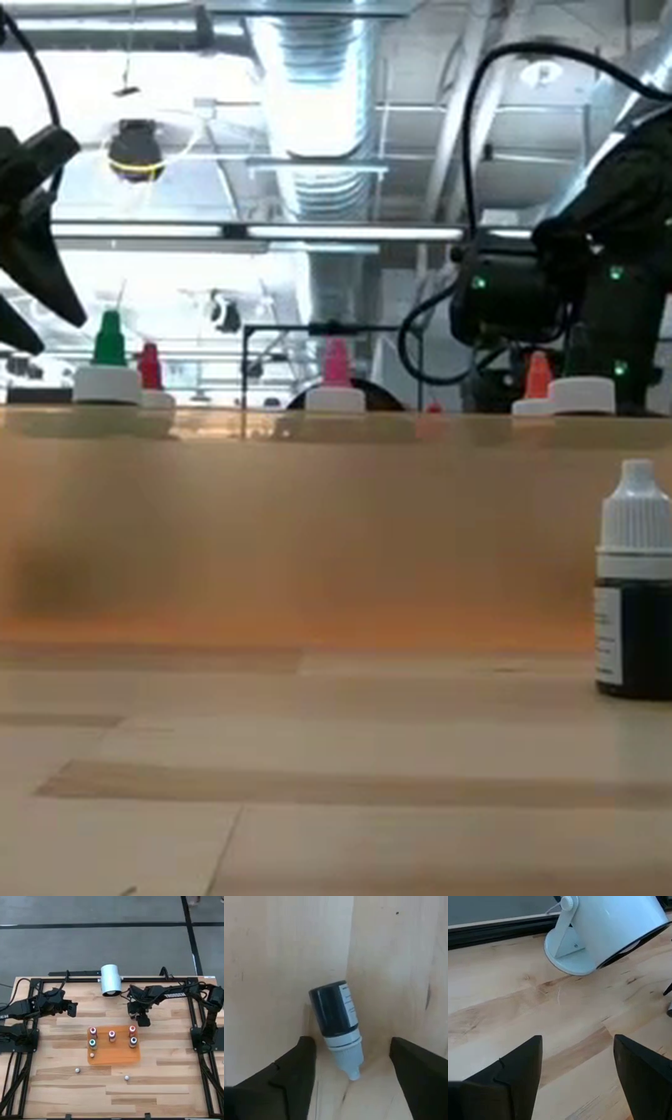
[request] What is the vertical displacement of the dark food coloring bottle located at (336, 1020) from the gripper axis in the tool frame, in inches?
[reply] up by 0.7
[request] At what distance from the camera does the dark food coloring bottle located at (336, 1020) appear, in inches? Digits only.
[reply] 3.6
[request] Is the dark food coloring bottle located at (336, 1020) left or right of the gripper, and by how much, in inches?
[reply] left by 0.4
